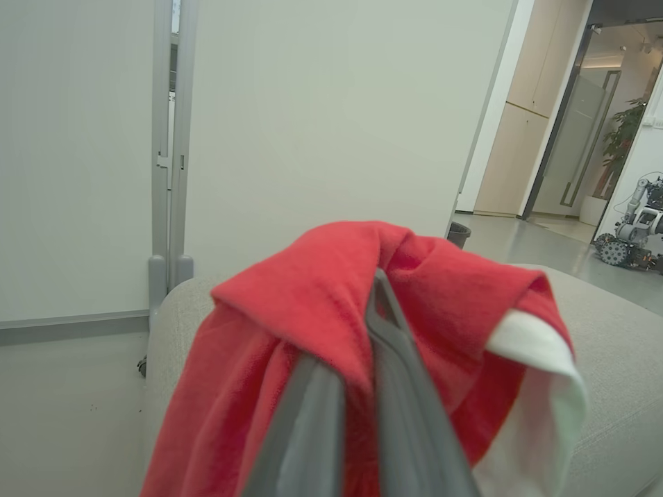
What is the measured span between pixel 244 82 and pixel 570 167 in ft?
15.415

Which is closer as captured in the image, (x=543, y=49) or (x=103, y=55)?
(x=103, y=55)

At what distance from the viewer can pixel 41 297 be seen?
827 mm

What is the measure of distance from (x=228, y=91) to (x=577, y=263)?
3.011 metres

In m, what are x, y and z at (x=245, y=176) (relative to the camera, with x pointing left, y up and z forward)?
(0.234, 0.195, 0.935)

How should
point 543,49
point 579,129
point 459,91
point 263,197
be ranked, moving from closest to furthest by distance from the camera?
point 263,197 → point 459,91 → point 543,49 → point 579,129

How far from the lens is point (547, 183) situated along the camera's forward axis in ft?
13.506

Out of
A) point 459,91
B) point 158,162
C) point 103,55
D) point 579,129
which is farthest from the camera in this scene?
point 579,129

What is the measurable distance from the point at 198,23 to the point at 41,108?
377 millimetres

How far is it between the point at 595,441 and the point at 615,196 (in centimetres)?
384.8

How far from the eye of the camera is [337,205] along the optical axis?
1095 mm

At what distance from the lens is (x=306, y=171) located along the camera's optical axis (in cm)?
100.4

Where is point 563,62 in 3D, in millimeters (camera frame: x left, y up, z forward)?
(-2561, 2058, 3560)

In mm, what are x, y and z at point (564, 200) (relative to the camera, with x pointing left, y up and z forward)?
(-3102, 642, 4348)

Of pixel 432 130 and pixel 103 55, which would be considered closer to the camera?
pixel 103 55

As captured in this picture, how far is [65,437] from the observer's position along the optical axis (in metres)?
0.632

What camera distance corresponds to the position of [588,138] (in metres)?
4.106

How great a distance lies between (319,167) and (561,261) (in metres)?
2.607

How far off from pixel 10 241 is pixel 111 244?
0.643ft

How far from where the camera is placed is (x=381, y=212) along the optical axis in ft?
3.818

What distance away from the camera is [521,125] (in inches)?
141.54

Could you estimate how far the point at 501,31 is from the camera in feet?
3.655

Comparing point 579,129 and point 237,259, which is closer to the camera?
point 237,259
